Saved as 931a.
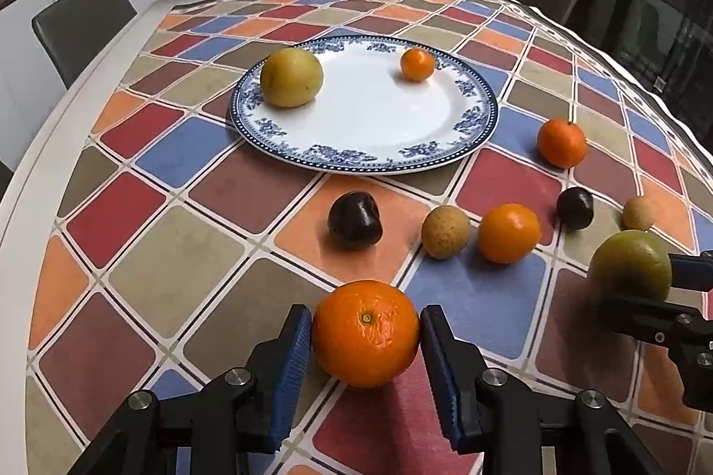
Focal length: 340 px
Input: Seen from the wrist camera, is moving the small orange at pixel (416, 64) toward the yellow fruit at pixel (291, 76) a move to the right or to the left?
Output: Left
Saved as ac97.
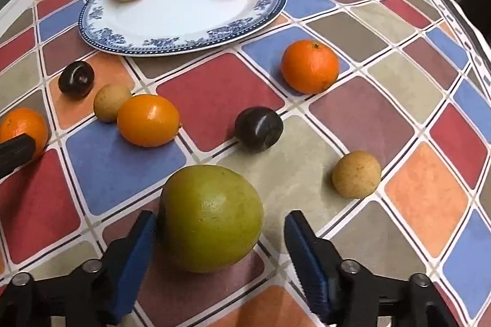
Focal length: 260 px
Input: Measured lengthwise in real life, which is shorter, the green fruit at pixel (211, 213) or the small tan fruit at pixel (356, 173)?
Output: The small tan fruit
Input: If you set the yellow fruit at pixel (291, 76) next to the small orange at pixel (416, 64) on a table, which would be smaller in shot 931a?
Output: The small orange
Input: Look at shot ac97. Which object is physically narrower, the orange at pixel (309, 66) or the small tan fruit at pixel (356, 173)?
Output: The small tan fruit
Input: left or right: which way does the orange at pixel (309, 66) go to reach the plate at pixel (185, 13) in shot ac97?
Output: Left
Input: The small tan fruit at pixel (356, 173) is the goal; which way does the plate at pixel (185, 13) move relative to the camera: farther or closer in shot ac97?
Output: Closer
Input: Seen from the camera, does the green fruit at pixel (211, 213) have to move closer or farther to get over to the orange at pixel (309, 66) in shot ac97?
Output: Farther
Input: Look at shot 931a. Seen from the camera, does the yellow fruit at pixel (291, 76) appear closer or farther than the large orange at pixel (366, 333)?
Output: Farther
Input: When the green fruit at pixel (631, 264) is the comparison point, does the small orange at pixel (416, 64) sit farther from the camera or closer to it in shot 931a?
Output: Farther
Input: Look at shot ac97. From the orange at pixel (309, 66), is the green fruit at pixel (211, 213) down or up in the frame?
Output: Down
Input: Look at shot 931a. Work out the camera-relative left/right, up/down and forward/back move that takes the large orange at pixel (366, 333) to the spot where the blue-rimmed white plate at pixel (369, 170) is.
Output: Right: 0.2 cm, then up: 6.8 cm, then forward: 8.9 cm
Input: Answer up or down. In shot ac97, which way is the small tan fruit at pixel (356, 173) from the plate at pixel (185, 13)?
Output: Down
